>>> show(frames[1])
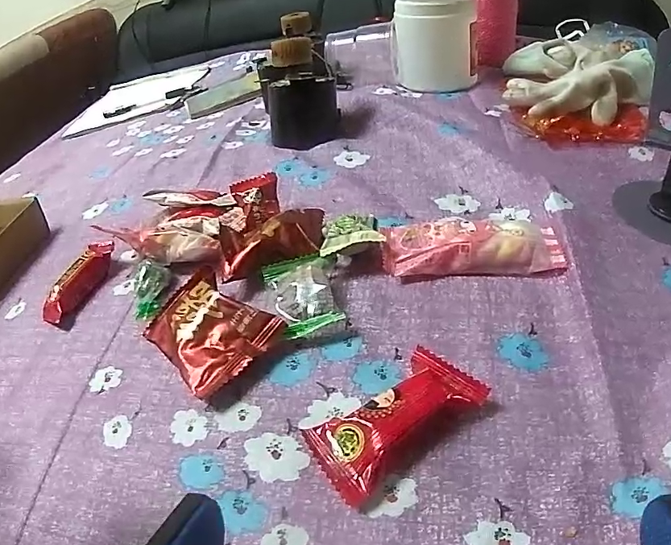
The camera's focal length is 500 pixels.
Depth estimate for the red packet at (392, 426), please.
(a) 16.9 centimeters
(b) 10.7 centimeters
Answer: (a)
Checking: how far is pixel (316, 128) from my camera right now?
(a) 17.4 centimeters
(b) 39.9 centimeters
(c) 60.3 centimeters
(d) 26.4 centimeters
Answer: (b)
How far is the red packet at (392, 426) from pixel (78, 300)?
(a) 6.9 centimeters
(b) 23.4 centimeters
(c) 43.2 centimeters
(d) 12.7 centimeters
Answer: (b)
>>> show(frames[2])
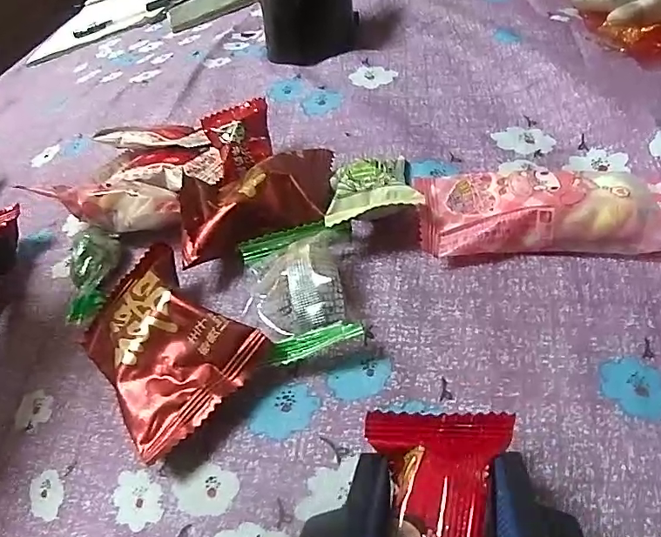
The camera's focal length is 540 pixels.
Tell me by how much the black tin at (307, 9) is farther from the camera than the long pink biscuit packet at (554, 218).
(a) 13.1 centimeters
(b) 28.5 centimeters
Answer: (a)
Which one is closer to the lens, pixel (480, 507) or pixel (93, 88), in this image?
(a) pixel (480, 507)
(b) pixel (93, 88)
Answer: (a)
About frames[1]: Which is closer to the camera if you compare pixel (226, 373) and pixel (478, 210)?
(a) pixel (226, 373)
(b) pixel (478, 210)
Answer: (a)
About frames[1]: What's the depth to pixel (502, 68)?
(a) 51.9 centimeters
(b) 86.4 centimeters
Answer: (a)
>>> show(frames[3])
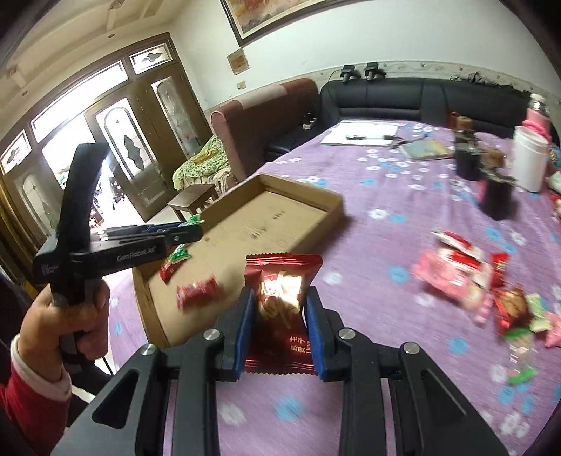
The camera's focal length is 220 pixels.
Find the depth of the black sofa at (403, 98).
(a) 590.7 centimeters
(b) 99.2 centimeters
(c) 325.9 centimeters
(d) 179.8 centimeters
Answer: (b)
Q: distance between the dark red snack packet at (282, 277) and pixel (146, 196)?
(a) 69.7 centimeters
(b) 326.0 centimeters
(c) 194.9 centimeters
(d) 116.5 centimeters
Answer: (b)
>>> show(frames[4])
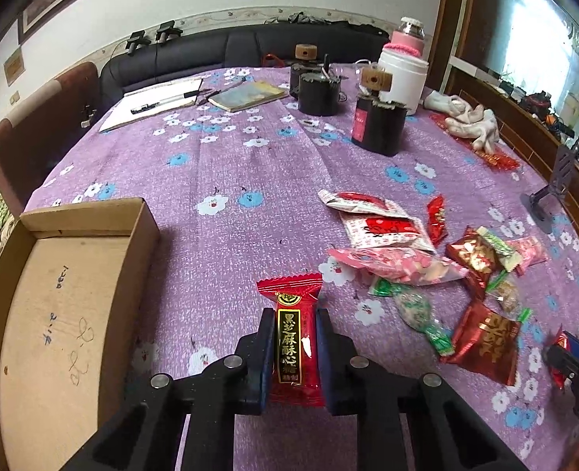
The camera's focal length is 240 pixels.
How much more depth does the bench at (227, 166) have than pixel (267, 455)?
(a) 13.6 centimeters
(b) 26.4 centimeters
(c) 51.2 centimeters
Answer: (a)
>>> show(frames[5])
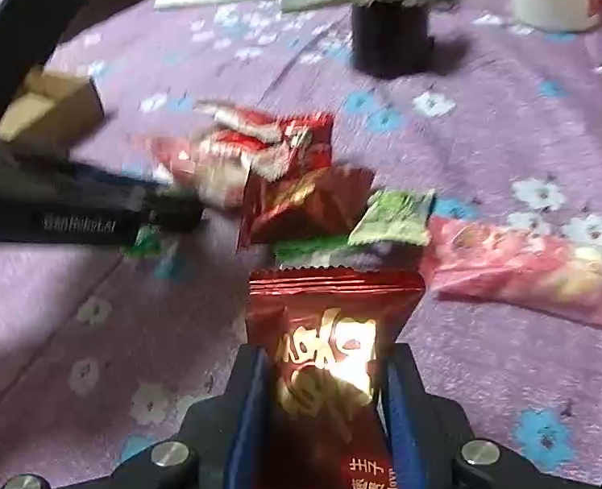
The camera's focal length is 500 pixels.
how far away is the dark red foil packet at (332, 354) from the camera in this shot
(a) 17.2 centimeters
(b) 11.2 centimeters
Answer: (b)
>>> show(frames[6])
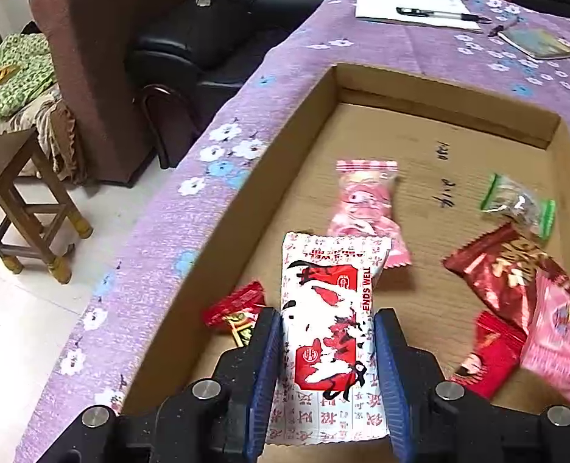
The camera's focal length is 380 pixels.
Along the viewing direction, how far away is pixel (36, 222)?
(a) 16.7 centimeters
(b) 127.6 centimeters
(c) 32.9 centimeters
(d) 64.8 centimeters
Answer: (b)
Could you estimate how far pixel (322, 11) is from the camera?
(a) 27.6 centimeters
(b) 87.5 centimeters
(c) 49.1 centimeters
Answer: (c)
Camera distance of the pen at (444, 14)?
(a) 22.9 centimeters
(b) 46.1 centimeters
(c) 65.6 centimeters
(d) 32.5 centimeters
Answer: (b)
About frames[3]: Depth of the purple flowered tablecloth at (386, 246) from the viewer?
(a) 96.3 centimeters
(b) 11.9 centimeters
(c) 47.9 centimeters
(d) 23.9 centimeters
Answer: (d)
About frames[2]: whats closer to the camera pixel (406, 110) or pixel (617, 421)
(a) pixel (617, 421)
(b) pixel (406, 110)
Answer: (a)
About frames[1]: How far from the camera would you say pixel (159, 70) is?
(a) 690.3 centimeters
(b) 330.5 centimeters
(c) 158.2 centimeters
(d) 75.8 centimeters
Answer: (c)
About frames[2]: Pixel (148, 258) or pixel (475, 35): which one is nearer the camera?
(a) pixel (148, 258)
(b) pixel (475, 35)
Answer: (a)
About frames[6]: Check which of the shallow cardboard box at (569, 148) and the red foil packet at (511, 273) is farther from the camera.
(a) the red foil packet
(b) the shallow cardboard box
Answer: (b)
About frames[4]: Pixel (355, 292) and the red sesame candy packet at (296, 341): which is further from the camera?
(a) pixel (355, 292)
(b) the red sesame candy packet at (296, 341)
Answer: (a)
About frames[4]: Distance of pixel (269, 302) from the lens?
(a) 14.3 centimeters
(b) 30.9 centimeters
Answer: (a)
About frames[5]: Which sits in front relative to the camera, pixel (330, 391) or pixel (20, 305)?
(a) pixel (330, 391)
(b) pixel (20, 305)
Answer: (a)
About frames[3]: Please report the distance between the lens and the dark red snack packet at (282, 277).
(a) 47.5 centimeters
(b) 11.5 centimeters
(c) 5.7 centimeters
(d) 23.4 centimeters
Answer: (b)
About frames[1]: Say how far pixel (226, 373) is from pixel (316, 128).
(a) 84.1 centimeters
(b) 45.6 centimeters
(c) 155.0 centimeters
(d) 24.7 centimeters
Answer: (d)
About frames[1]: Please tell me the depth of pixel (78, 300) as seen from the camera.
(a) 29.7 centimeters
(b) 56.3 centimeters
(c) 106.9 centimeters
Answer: (a)
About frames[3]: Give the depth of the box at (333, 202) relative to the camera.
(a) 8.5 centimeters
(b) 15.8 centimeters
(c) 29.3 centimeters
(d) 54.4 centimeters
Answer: (c)
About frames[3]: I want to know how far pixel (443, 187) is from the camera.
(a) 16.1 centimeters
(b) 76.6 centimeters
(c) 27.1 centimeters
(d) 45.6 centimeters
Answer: (c)
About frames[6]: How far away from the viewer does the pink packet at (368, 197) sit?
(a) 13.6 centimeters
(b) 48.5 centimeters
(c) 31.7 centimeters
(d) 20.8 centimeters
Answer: (d)
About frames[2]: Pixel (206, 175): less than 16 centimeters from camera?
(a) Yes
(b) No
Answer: (b)
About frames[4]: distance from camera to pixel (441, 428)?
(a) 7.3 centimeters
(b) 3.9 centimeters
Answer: (b)
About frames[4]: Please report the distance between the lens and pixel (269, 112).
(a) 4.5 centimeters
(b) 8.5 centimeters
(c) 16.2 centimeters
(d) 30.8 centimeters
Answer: (d)
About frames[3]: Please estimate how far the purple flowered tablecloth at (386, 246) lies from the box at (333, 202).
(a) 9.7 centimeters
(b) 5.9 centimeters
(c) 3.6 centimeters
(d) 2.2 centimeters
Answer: (a)
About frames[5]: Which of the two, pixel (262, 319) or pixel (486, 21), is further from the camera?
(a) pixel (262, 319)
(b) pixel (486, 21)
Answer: (b)
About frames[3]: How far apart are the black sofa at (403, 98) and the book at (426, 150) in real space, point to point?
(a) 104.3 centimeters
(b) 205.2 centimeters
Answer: (a)
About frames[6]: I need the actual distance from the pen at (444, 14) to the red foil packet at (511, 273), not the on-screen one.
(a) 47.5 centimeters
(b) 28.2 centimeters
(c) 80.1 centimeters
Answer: (a)
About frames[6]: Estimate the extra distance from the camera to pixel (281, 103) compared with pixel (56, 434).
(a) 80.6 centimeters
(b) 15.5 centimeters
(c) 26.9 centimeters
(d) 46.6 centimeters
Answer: (b)
